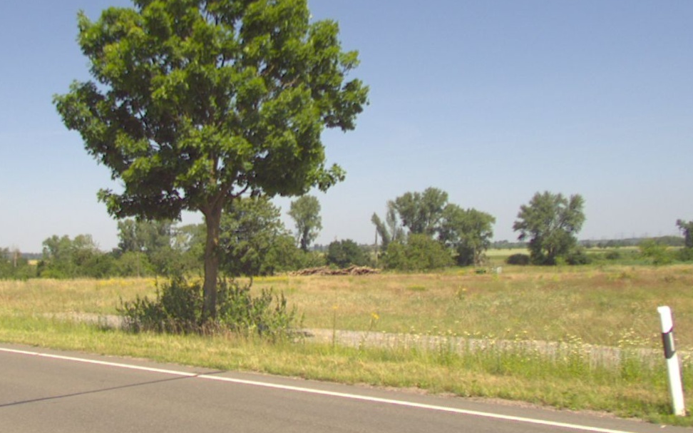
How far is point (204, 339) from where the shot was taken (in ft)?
43.3

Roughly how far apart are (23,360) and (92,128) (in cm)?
577

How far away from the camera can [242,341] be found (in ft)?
41.2

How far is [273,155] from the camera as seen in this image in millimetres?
13971

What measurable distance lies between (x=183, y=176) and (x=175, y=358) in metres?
4.46

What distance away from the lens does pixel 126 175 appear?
43.9ft

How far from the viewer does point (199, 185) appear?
14334 mm

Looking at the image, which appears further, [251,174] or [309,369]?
[251,174]

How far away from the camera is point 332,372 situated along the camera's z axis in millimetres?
9755

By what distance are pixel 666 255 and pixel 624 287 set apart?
5364 centimetres

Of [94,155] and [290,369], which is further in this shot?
[94,155]

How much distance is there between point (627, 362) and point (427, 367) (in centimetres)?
246

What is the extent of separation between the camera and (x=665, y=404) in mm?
7867

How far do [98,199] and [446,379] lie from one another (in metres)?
8.41

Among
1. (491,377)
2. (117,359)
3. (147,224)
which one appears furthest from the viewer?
(147,224)

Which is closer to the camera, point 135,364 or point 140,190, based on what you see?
point 135,364

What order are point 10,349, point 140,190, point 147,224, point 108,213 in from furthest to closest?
point 147,224 > point 108,213 > point 140,190 > point 10,349

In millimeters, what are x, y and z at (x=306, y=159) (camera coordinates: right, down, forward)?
(-797, -1068, 13967)

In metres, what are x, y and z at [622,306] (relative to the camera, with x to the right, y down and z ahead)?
(9.06, 2.99, 26.15)

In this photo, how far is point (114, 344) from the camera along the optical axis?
1304 centimetres

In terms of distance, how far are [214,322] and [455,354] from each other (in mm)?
6187

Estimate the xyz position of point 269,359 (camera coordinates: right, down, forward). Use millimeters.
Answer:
(-1213, 2183, 11108)

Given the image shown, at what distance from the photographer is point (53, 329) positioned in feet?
51.1
